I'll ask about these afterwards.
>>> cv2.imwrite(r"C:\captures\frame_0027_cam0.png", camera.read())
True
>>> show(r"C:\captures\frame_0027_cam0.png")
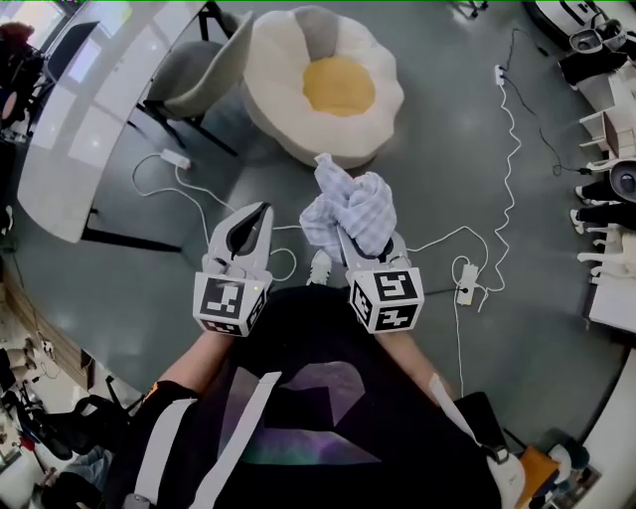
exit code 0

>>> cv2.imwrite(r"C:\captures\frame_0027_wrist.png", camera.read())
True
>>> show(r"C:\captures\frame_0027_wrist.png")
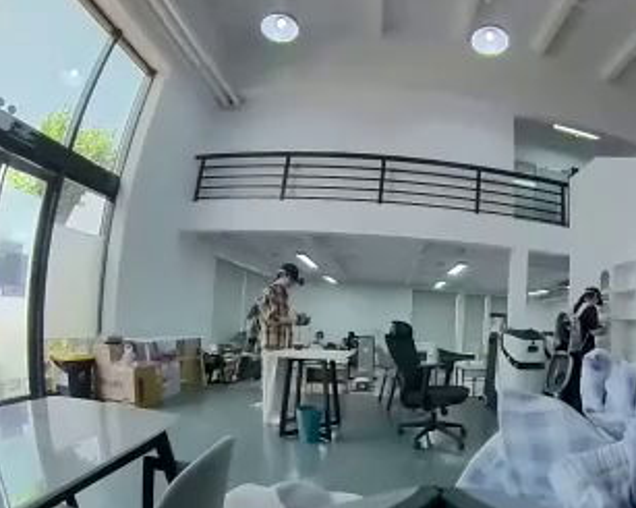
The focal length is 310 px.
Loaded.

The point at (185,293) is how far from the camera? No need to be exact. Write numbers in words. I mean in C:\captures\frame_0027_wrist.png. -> Seventeen feet
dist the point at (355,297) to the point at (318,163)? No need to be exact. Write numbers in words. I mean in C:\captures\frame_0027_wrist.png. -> Twelve feet
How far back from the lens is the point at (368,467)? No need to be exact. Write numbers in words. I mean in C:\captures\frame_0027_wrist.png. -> Six feet
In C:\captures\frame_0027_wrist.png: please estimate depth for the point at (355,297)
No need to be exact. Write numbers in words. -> Twenty-five feet
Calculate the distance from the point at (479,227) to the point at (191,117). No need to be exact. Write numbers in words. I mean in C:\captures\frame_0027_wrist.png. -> Fifteen feet
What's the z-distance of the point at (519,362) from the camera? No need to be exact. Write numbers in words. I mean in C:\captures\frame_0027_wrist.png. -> Nine feet
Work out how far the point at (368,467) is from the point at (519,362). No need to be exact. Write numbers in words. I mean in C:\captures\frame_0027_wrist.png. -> Seven feet
